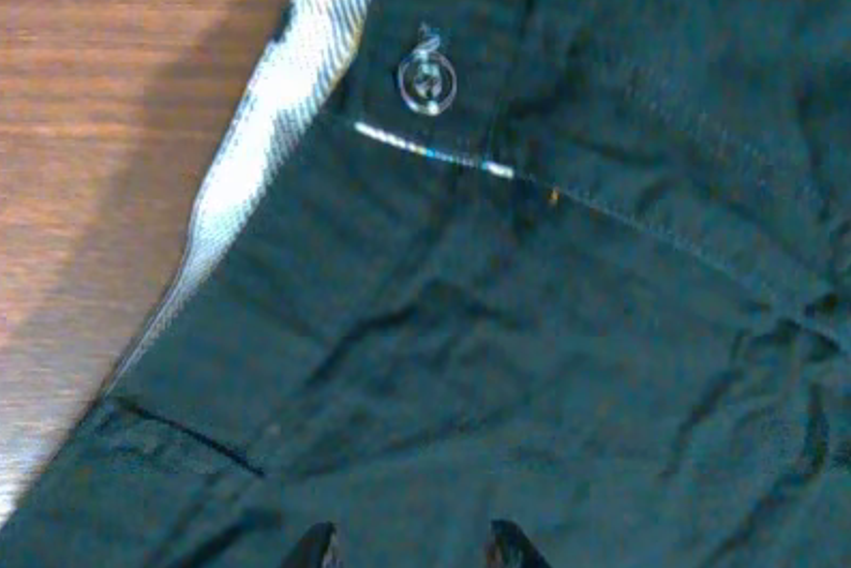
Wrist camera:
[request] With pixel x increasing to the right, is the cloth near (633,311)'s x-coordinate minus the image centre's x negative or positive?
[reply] positive
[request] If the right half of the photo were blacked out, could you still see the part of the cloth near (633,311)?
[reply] no
